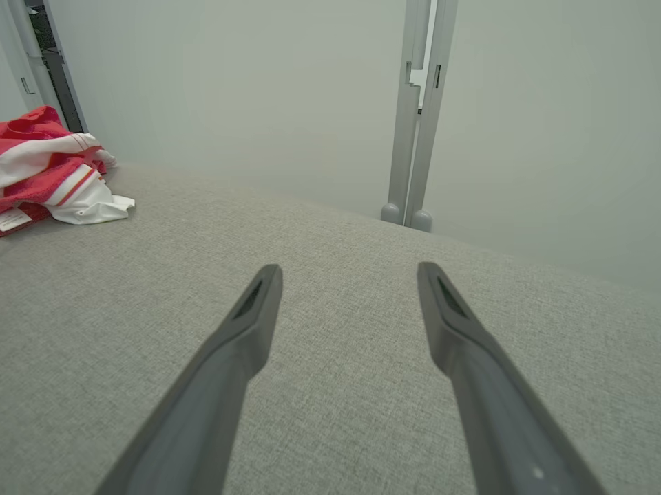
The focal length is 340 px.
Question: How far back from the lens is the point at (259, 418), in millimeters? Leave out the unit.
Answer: 174

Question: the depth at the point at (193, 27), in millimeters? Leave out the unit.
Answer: 739

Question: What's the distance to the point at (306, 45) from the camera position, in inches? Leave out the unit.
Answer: 25.3

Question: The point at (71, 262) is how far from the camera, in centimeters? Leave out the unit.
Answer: 29.0

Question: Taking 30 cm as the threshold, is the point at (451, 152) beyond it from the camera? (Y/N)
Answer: Y

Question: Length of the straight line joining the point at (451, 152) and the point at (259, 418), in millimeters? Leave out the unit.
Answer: 567

